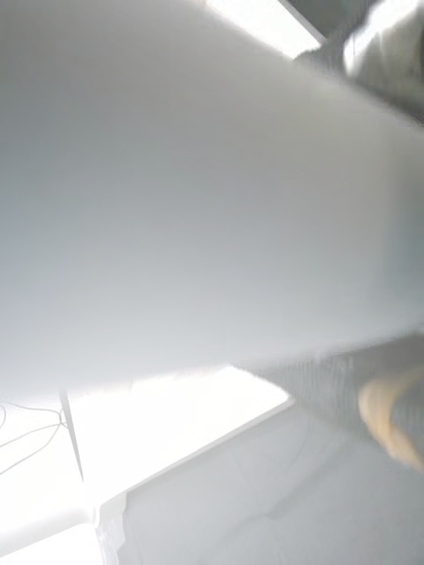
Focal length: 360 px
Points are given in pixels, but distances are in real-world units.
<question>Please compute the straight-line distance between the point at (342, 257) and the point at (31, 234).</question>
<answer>About 51 mm</answer>
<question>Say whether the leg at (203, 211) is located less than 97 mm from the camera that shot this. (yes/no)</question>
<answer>Yes</answer>
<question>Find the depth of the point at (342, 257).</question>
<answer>About 65 mm</answer>
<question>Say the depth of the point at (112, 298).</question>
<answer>About 43 mm</answer>
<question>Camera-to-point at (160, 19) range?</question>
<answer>About 44 mm</answer>
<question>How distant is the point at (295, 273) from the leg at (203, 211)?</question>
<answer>About 20 mm</answer>
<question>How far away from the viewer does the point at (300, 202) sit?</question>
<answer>About 57 mm</answer>
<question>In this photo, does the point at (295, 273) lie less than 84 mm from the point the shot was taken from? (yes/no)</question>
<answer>Yes</answer>
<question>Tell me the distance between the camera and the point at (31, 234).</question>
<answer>About 38 mm</answer>
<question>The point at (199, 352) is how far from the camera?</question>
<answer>About 55 mm</answer>
